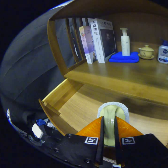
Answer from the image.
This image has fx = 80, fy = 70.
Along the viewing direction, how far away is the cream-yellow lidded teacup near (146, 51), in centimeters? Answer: 22.3 centimeters
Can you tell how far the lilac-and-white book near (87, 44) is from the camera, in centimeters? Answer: 31.3 centimeters
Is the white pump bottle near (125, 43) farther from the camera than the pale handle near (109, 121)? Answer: yep
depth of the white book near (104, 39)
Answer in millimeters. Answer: 280 millimeters
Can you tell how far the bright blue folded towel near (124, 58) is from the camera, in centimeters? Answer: 28.0 centimeters
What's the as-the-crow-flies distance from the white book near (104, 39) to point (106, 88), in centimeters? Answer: 25.5 centimeters
